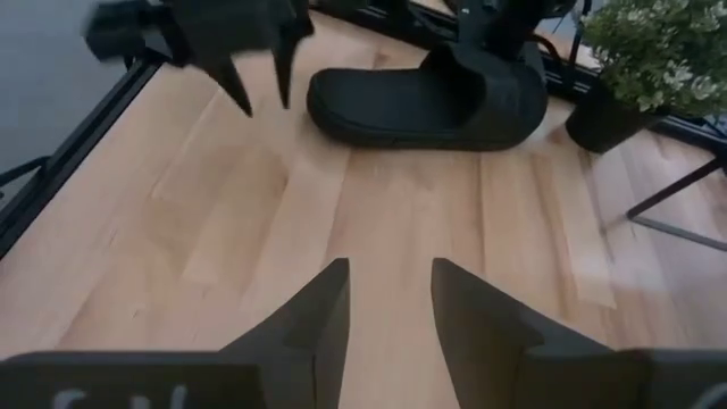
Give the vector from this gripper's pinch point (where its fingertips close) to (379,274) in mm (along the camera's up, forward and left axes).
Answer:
(-34, 186, -3)

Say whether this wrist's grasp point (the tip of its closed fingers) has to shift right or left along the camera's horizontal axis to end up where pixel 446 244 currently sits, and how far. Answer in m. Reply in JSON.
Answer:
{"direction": "right", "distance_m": 0.064}

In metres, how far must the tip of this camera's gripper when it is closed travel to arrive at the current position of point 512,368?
0.050

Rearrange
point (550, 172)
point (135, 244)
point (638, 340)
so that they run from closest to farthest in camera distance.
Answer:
point (135, 244) < point (638, 340) < point (550, 172)

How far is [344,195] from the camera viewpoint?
1.077ft

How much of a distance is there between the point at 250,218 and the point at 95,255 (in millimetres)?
104

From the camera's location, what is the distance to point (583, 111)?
17.78 inches

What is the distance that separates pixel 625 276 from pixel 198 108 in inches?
17.46

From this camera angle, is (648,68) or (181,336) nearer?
(181,336)

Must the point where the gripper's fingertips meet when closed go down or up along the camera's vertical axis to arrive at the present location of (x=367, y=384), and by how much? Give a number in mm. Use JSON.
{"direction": "down", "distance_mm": 100}

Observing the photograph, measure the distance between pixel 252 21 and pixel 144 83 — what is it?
200 millimetres

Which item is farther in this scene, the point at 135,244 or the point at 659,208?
the point at 659,208

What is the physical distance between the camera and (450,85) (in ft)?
1.313

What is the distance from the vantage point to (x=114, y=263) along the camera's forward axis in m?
0.248

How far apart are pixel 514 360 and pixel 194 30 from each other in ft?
0.739

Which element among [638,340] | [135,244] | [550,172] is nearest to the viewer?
[135,244]

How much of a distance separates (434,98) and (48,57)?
362 millimetres

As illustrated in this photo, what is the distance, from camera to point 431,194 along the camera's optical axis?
1.167 ft

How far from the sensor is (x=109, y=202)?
0.886 ft

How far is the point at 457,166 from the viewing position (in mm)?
388

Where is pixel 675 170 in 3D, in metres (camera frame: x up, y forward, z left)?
(0.050, 0.496, -0.424)

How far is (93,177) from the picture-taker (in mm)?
278

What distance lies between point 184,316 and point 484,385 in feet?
0.731

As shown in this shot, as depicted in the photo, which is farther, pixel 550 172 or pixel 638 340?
pixel 550 172

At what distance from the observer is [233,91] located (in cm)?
28.9

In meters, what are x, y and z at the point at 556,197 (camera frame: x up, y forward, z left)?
(0.012, 0.403, -0.211)

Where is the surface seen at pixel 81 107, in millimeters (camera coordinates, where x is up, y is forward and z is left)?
(85, 309, 237)
